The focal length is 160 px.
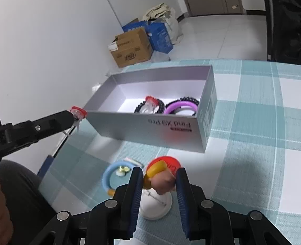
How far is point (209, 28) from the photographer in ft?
4.966

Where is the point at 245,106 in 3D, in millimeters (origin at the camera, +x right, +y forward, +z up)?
(134, 203, 24)

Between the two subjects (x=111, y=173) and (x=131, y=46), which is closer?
(x=111, y=173)

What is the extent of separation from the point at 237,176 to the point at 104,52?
123.9 cm

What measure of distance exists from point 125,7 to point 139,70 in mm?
1367

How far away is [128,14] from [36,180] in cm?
148.3

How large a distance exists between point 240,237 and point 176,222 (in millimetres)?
95

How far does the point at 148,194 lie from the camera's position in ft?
0.558

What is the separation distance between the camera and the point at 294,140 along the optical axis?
0.137 metres

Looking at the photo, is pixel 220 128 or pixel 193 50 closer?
pixel 220 128

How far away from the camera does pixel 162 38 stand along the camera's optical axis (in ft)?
4.106

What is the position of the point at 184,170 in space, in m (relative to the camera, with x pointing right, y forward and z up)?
(0.024, 0.112, -0.034)

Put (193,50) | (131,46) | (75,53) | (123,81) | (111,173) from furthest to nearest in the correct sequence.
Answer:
(193,50) → (131,46) → (75,53) → (123,81) → (111,173)

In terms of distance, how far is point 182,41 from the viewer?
148.1 cm

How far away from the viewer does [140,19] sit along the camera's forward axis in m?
1.383

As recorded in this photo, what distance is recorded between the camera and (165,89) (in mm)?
261

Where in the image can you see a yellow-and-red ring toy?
(158, 165)

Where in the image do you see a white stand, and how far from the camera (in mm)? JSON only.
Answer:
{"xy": [155, 207], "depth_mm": 159}

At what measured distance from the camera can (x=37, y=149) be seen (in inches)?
32.79
